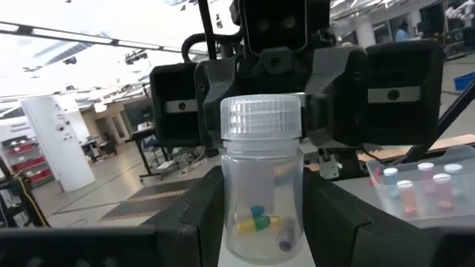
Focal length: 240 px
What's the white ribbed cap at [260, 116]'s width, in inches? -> 0.6
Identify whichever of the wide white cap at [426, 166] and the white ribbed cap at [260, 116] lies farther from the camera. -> wide white cap
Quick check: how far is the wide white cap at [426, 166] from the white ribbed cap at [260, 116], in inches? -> 22.4
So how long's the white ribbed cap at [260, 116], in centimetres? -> 3.1
